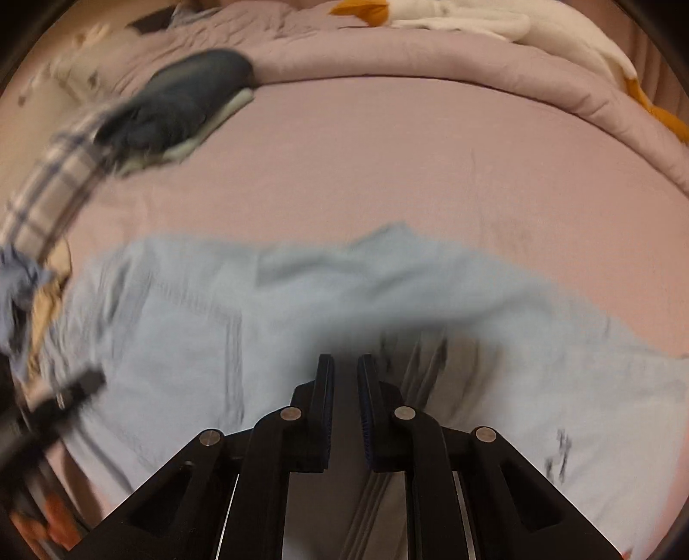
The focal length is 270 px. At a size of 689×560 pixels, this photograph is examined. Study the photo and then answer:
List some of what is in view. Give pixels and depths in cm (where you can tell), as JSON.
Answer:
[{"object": "sheet", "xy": [388, 172], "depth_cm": 17.9}, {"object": "pants", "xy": [215, 328]}]

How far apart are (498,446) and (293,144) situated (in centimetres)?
25.1

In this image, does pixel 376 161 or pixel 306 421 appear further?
pixel 376 161

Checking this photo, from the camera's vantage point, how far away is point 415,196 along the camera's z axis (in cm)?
16.6

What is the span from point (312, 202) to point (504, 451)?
173 millimetres

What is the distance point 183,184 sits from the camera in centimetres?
21.2

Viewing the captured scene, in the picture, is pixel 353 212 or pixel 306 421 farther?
pixel 353 212

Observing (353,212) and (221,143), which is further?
(221,143)

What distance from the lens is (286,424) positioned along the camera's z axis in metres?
0.066

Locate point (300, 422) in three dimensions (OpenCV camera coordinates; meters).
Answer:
(-0.011, 0.036, 0.069)

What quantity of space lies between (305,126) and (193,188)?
0.123 m

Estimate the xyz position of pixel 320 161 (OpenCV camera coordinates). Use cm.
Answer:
(-1.7, -10.7, 19.4)

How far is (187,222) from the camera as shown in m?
0.183

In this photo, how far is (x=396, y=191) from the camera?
169 millimetres

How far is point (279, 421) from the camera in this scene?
68mm

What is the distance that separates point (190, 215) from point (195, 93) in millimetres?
157

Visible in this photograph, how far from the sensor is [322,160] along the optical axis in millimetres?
194

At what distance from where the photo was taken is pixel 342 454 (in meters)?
0.096
